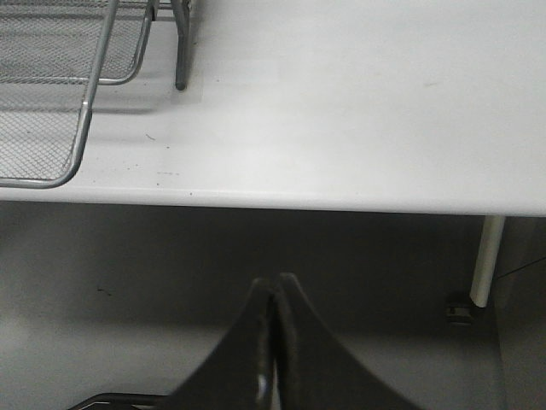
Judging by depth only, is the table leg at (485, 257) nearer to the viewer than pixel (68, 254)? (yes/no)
Yes
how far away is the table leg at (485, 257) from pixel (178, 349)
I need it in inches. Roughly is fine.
About 28 in
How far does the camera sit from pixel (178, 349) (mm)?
About 1001 mm
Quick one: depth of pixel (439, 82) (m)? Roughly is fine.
About 0.41 m
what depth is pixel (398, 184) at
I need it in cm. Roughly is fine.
About 37 cm
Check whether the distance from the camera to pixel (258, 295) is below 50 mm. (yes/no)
No
